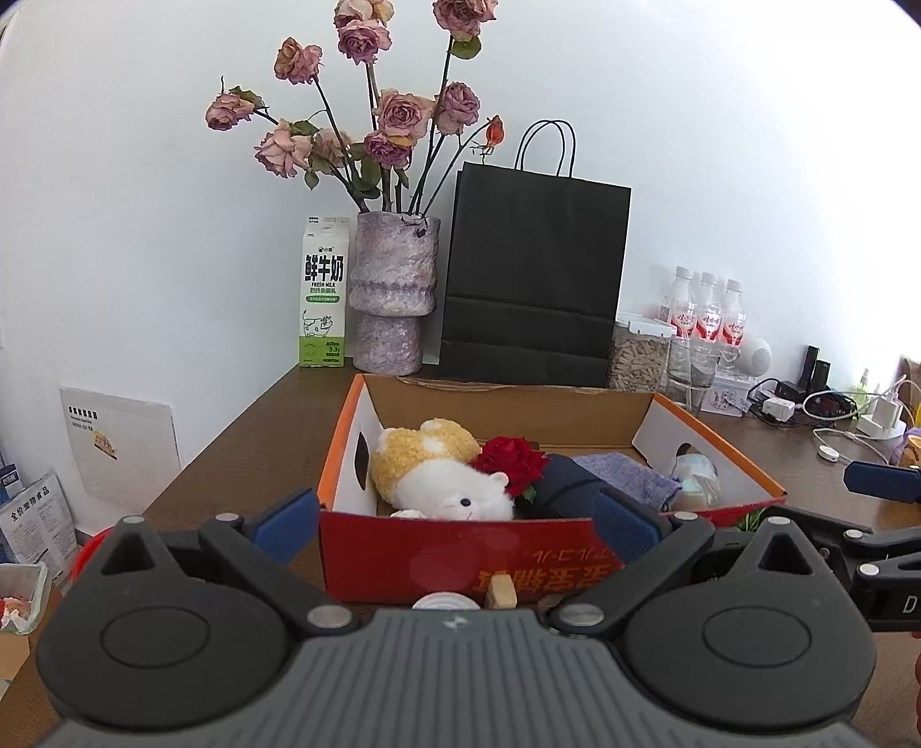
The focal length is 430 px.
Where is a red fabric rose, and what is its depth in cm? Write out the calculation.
Position in the image: (506, 455)
Edge pixels: (485, 443), (535, 480)
Apparent span = √((535 - 485)² + (480 - 443)²) = 62 px
True span ≈ 5.0 cm
Depth = focal length × true span / apparent span = 430 × 5.0 / 62 = 34.7 cm
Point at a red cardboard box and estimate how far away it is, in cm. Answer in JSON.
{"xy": [379, 557], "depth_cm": 21.5}
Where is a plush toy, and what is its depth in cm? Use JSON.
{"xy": [420, 471], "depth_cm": 29.9}
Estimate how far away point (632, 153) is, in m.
0.631
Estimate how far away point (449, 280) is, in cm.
60.1
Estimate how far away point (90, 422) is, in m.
0.797
